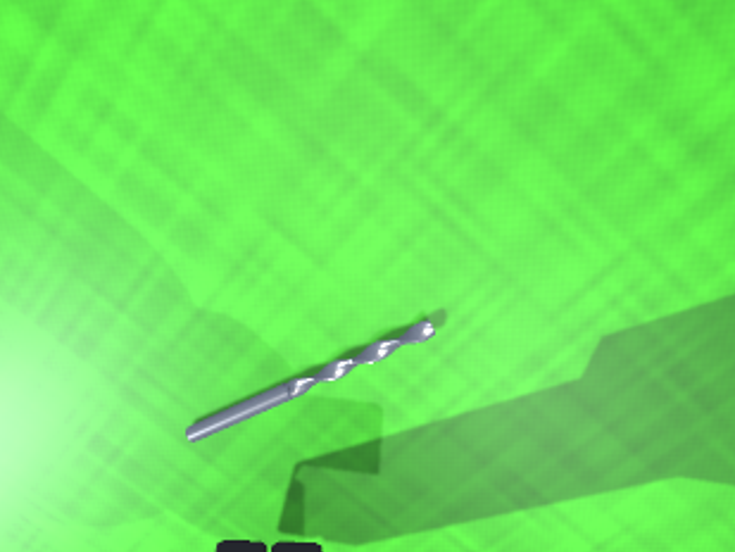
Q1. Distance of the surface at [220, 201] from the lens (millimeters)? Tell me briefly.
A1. Close to 117 millimeters.

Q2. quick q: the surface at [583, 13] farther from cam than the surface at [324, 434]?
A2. No.

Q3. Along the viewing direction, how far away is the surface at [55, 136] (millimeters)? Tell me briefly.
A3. About 113 millimeters.

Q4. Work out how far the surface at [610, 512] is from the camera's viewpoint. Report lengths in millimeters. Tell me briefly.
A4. 140 millimeters or so.

